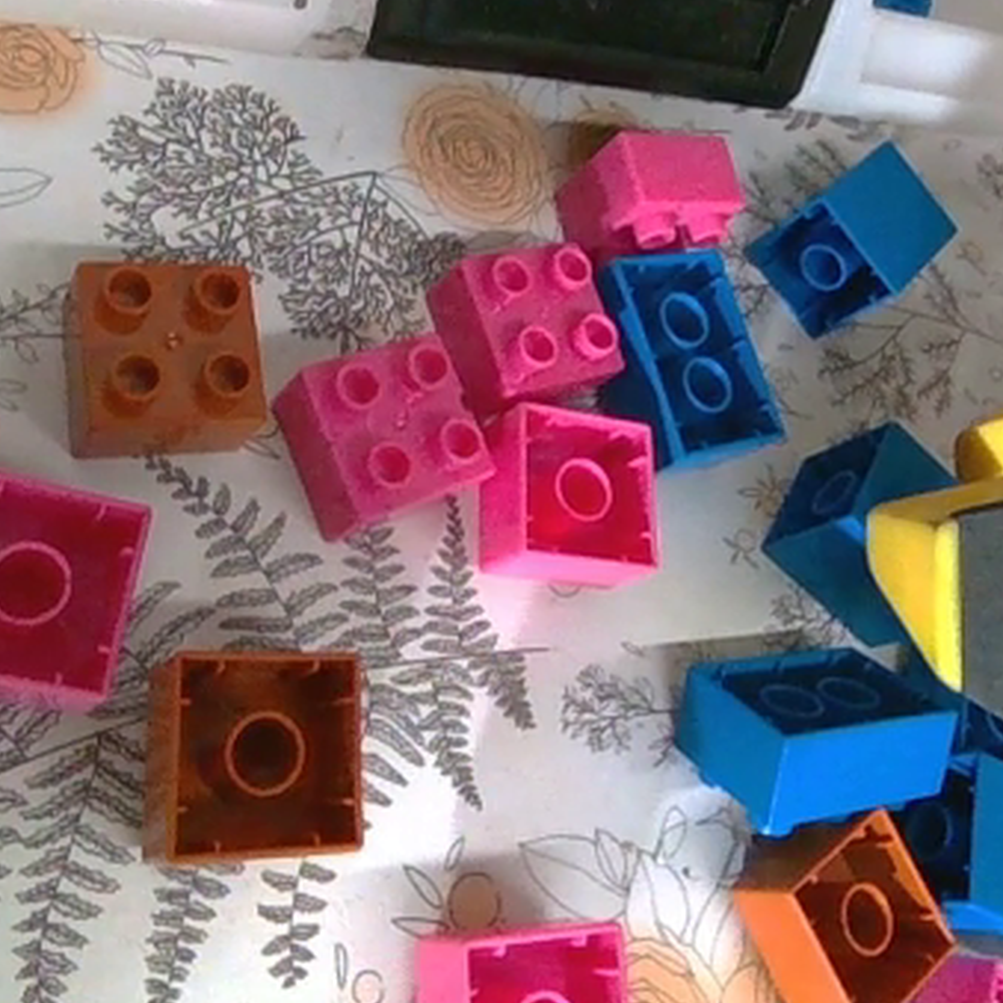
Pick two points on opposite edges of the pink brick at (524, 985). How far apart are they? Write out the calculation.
Actual size ≈ 3.7 cm
Opposite edges: (415, 985), (628, 985)
Apparent size = 628 − 415 = 213 px
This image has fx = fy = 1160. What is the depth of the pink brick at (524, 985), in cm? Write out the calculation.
Distance from the camera = focal length × actual size ÷ apparent size = 1160 × 3.7 ÷ 213 = 20.2 cm
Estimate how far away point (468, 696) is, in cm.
22.9
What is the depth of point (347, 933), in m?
0.202
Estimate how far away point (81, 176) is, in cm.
23.2
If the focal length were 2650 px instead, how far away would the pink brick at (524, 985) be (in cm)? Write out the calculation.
Distance from the camera = focal length × actual size ÷ apparent size = 2650 × 3.7 ÷ 213 = 46.0 cm
